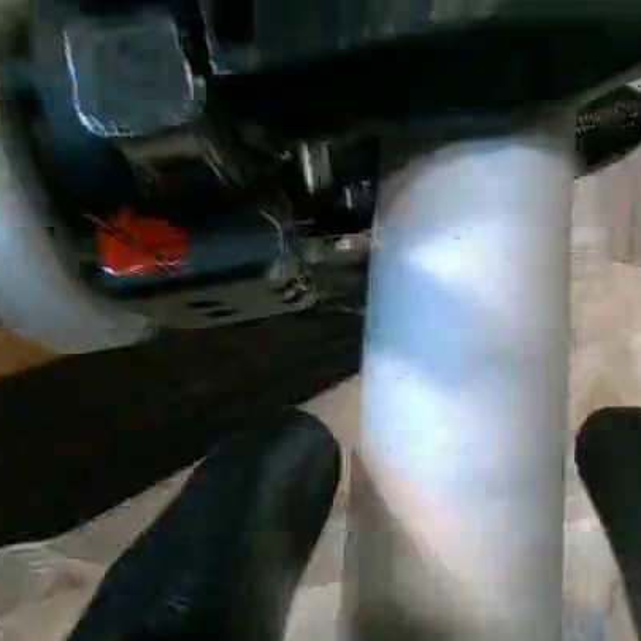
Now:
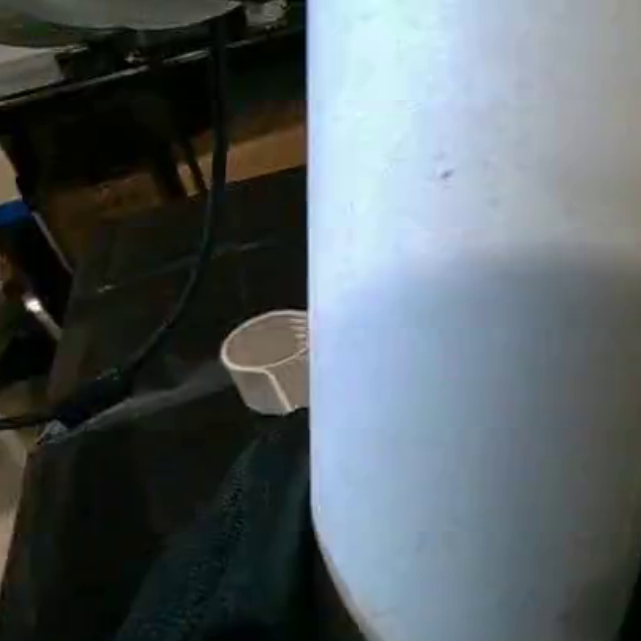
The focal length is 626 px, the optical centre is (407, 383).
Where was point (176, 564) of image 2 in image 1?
on the gripper
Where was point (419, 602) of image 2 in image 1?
out of view
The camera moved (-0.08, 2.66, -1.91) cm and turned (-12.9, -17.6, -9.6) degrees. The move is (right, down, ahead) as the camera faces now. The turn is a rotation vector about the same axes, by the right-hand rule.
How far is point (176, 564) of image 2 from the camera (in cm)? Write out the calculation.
Same point in image 1: it moves with the camera, so can't triangulate
Estimated depth ≈ 6.7 cm
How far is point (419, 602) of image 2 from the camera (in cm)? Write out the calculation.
Same point in image 1: out of view, so can't triangulate
Estimated depth ≈ 6.7 cm
